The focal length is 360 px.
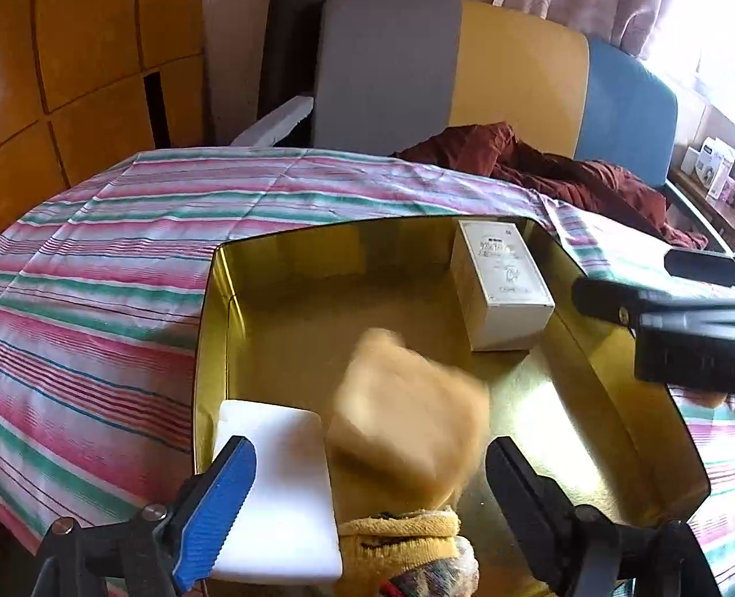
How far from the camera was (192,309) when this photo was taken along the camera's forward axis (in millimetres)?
271

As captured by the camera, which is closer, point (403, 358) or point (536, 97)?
point (403, 358)

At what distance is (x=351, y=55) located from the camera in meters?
0.816

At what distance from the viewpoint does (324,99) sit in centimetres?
89.3

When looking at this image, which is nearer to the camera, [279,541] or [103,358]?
[279,541]

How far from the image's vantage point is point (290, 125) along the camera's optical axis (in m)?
0.760

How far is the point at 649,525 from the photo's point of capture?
14.3cm

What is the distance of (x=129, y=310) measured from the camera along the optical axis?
26.8 cm

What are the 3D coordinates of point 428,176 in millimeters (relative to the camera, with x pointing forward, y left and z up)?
(455, -81, 167)

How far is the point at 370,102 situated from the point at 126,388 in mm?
926

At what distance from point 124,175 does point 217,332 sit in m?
0.489

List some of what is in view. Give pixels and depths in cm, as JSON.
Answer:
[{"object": "rolled yellow sock", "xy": [411, 573], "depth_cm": 10.4}, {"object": "yellow sponge", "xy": [407, 407], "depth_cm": 15.3}, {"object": "white foam block", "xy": [274, 492], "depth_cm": 13.9}, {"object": "gold tin", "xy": [632, 418], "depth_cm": 19.5}]

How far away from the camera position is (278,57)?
88.0 cm

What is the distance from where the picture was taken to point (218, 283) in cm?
23.3

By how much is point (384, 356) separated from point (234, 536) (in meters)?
0.109

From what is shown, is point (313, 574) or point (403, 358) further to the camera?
point (403, 358)

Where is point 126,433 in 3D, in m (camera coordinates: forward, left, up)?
(0.185, 0.163, -0.085)

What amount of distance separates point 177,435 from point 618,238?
559 millimetres
